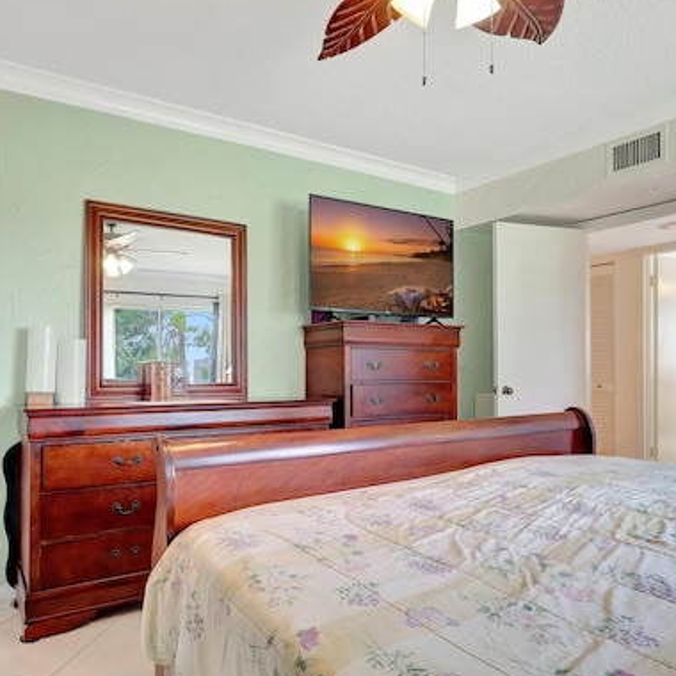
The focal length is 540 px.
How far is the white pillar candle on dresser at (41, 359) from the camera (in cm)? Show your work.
Opposite edges: (41, 325), (40, 393)
Actual size ≈ 30.2 cm
Size in pixels = √((41 - 40)² + (393 - 325)²) = 68 px
Depth = focal length · actual size / size in pixels = 540 · 30.2 / 68 = 239.8 cm
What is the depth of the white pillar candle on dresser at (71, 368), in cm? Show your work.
Opposite edges: (71, 338), (71, 406)
Actual size ≈ 31.7 cm
Size in pixels = 406 - 338 = 68 px
Depth = focal length · actual size / size in pixels = 540 · 31.7 / 68 = 251.7 cm
